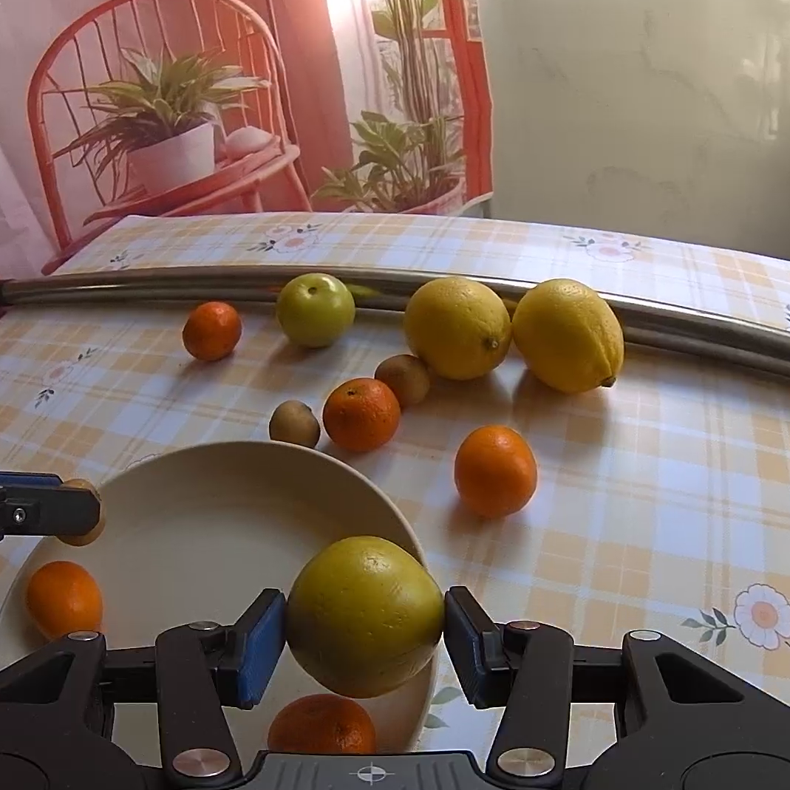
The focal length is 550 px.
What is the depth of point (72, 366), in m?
0.391
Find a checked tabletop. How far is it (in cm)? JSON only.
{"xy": [723, 516], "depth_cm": 21.7}
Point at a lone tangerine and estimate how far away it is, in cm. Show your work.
Pixel: (496, 469)
Opposite edges: (477, 429), (512, 514)
Size in the image = √((512 - 477)² + (514 - 429)²) = 92 px
Real size ≈ 4.0 cm
Distance from the camera = focal length · real size / size in the image = 550 · 4.0 / 92 = 23.9 cm
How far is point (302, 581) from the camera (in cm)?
13.2
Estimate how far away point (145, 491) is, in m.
0.259
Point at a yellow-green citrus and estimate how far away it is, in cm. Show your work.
Pixel: (365, 617)
Opposite edges: (307, 562), (419, 673)
Size in the image = √((419 - 307)² + (673 - 562)²) = 158 px
Real size ≈ 3.8 cm
Distance from the camera = focal length · real size / size in the image = 550 · 3.8 / 158 = 13.2 cm
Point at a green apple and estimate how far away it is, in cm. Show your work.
Pixel: (315, 309)
Opposite edges: (287, 336), (342, 281)
Size in the image = √((342 - 287)² + (336 - 281)²) = 78 px
Real size ≈ 4.7 cm
Distance from the camera = focal length · real size / size in the image = 550 · 4.7 / 78 = 33.1 cm
